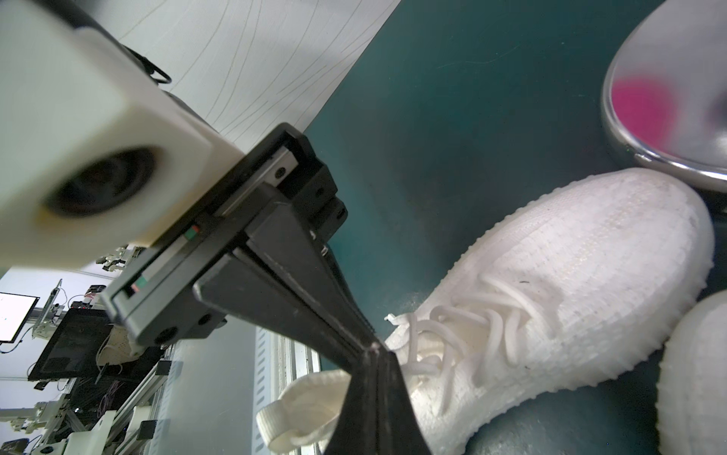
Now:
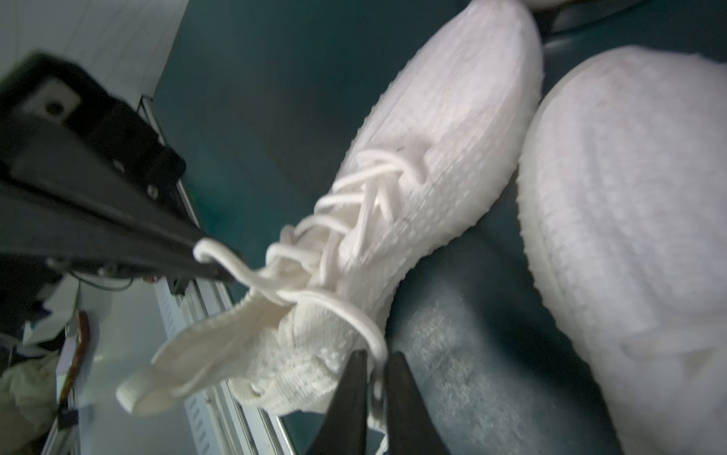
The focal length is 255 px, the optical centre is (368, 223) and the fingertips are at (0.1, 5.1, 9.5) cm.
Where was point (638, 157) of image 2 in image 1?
out of view
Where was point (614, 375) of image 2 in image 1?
out of view
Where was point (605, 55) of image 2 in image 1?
out of view
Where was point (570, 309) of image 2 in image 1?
out of view
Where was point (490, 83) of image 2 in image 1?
[644, 259]
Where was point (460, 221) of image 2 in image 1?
[579, 379]
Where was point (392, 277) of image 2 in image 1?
[495, 411]
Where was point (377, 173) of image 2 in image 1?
[502, 304]
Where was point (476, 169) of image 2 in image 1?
[612, 338]
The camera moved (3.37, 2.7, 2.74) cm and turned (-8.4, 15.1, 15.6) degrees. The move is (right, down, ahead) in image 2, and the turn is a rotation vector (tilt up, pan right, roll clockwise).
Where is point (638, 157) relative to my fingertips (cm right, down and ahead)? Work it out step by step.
In image 1: out of view, so can't triangulate
Depth by eye ≈ 8.9 cm
Right of the camera = (x - centre x) · depth / focal length = (638 - 368) · 8.9 / 255 = 9.4 cm
Down from the camera = (y - centre y) · depth / focal length = (157 - 223) · 8.9 / 255 = -2.3 cm
Offset = (right, down, depth) - fingertips = (9.4, -2.3, 8.9) - (0.1, 5.1, 9.5) = (9.3, -7.4, -0.6) cm
Between the fingers? no
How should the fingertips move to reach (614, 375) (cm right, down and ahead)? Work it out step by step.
In image 1: out of view, so can't triangulate
Depth by eye ≈ 7.8 cm
Right of the camera ≈ 7.5 cm
Down from the camera ≈ 4.3 cm
Offset = (right, down, depth) - fingertips = (7.5, 4.3, 7.8) - (0.1, 5.1, 9.5) = (7.4, -0.8, -1.7) cm
Between the fingers? no
